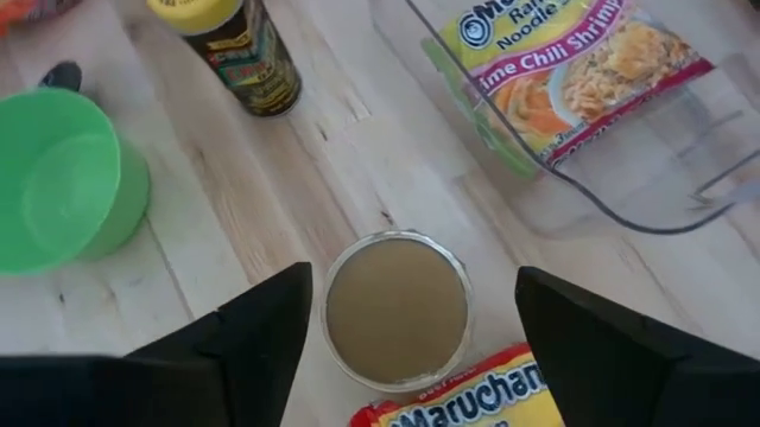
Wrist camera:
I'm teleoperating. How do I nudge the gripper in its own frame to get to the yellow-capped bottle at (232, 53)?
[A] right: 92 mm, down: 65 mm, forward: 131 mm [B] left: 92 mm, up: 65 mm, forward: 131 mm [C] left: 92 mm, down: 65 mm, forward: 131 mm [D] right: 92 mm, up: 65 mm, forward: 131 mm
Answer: B
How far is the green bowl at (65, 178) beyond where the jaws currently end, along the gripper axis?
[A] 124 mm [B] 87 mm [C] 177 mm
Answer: C
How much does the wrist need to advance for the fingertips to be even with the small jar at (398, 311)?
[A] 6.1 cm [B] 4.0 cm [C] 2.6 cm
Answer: C
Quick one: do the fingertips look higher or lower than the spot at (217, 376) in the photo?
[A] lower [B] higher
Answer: B
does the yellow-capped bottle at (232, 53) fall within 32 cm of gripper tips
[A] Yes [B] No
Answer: A
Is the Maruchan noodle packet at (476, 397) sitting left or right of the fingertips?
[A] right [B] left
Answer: A
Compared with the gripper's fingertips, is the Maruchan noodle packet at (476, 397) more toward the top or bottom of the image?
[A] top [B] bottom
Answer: B
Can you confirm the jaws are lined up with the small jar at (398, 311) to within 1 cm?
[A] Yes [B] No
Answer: B
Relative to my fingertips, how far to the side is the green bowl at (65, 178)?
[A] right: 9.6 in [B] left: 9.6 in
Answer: B
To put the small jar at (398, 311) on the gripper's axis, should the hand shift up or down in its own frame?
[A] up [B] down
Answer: B
